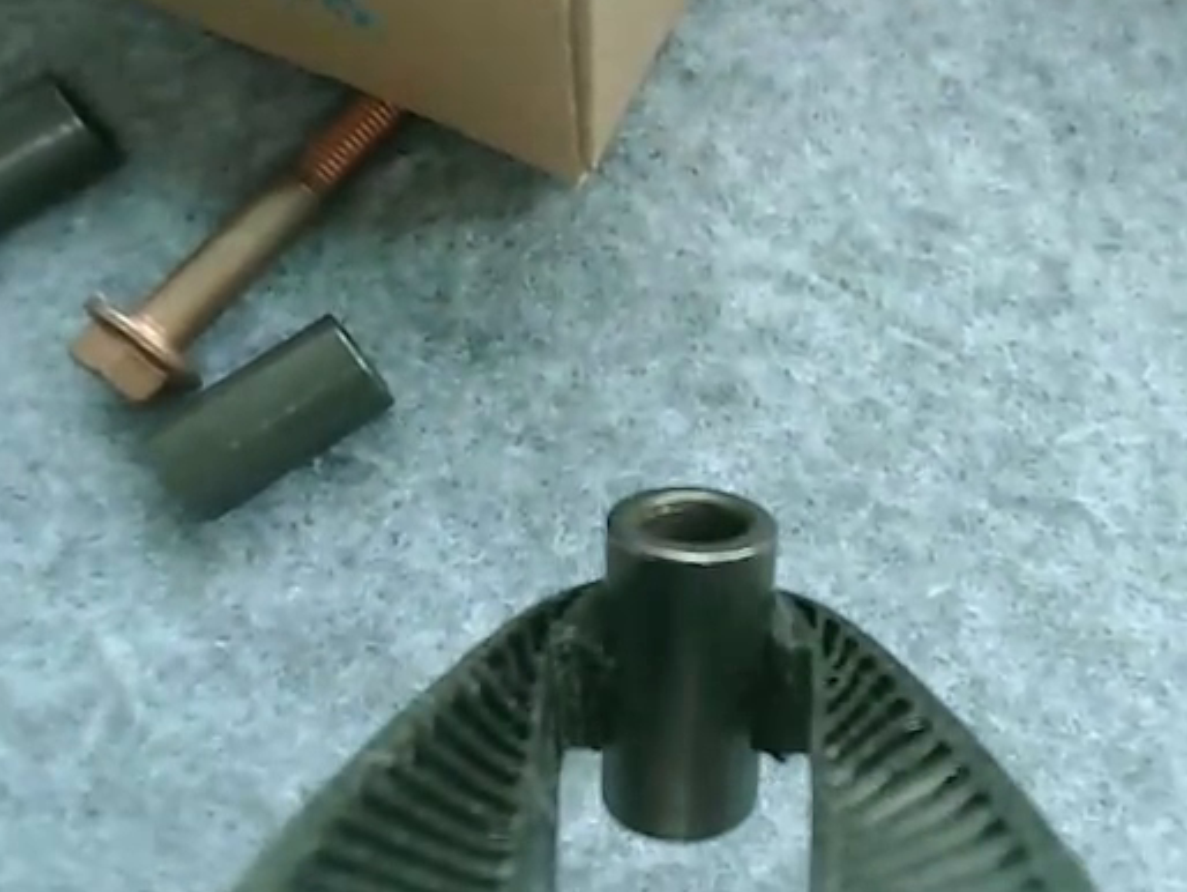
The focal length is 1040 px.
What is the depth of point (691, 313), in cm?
18.6
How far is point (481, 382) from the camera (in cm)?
17.9
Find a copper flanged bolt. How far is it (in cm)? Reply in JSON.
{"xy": [132, 347], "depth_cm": 16.2}
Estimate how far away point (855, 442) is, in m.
0.18
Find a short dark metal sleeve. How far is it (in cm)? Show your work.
Position in the image: (282, 410)
Opposite edges: (236, 373), (294, 467)
Size in the image = sqrt((294 - 236)^2 + (467 - 373)^2) = 110 px
Real size ≈ 1.7 cm
Distance = focal length * real size / size in the image = 1040 * 1.7 / 110 = 16.1 cm
